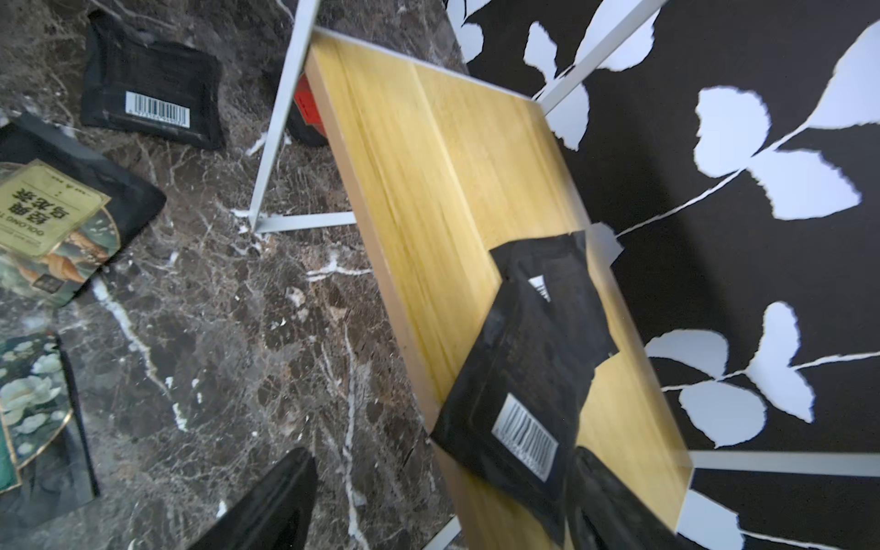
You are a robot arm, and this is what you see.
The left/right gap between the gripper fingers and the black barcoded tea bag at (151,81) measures 21.8 centimeters to the left.
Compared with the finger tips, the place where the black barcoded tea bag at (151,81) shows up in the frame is higher.
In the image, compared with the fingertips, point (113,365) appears higher.
